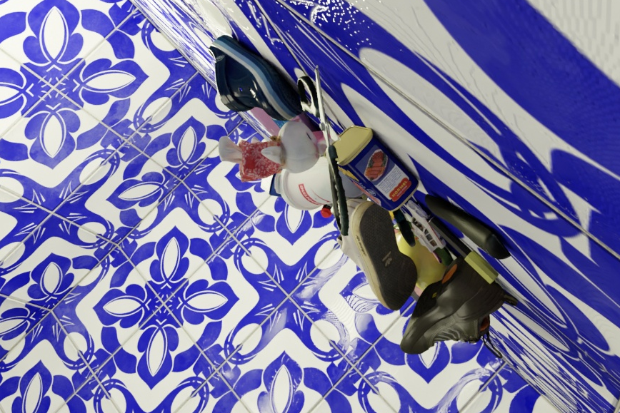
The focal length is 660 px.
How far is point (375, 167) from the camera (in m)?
0.794
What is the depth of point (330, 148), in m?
0.778
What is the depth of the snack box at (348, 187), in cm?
127.1
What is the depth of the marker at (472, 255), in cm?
93.0
